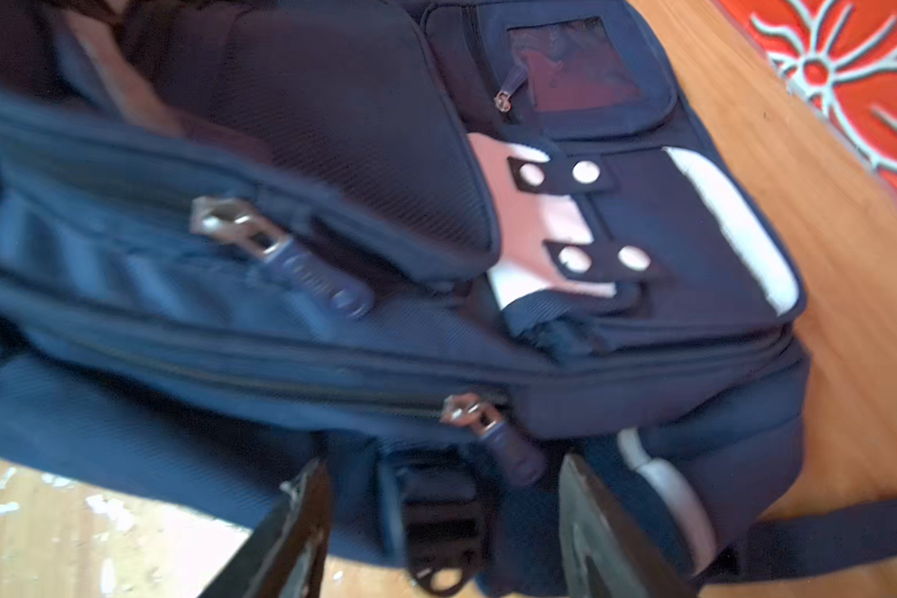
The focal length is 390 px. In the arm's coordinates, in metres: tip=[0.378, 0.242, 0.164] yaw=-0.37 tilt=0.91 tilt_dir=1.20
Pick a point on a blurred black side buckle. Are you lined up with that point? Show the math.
Blurred black side buckle: at (443, 519)
Going straight down, the gripper lands at: (439, 469)
Gap right in the picture: about 0.001 m
Gap up in the picture: about -0.014 m
Picture right, in the arm's axes = (cos(yaw), sin(yaw)) = (cos(-0.37), sin(-0.37)) = (0.932, -0.362)
Picture up, in the arm's axes = (-sin(yaw), cos(yaw)) = (0.362, 0.932)
Move = gap right * picture right + gap up * picture up = 0.001 * (0.932, -0.362) + (-0.014) * (0.362, 0.932) = (-0.004, -0.013) m
Target = tip + move = (0.378, 0.242) + (-0.004, -0.013) = (0.374, 0.229) m
Length of the move = sqrt((-0.004)^2 + (-0.013)^2) = 0.014 m
Lined up (within 0.02 m)? 0.014 < 0.02, so yes
